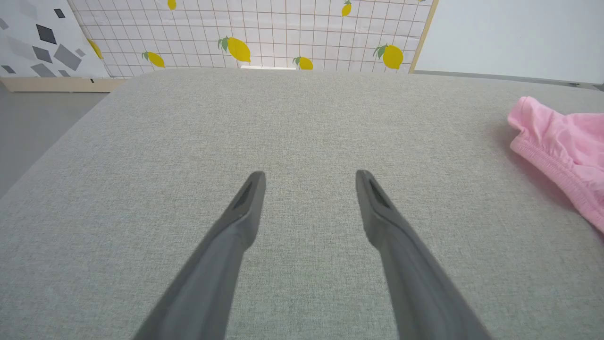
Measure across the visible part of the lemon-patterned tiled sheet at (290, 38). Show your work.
Actual size ~ 123.4 cm
Edges: (89, 38), (419, 38)
Size in the image = 419 - 89 = 330 px
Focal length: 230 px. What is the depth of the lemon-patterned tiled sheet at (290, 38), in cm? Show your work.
Distance from the camera = focal length * actual size / size in the image = 230 * 123.4 / 330 = 86.0 cm
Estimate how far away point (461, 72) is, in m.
1.086
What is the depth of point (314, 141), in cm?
26.9
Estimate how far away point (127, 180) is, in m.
0.231
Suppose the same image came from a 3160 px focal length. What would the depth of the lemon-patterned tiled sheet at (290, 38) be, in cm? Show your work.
Distance from the camera = focal length * actual size / size in the image = 3160 * 123.4 / 330 = 1181.6 cm
